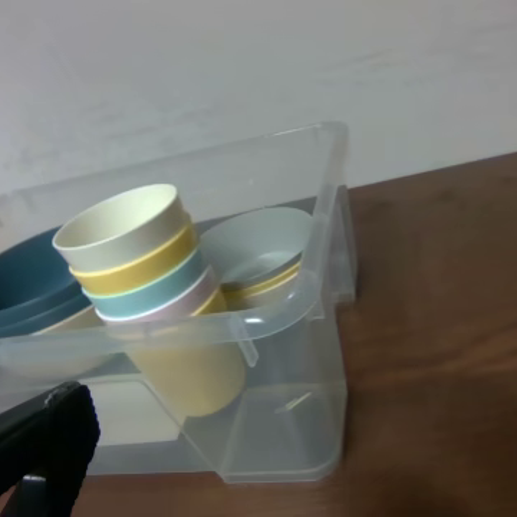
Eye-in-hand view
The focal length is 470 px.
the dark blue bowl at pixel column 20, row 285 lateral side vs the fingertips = left
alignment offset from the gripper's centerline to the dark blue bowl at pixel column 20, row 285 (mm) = left by 275 / down by 133
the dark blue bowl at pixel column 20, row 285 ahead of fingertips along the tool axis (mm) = 310
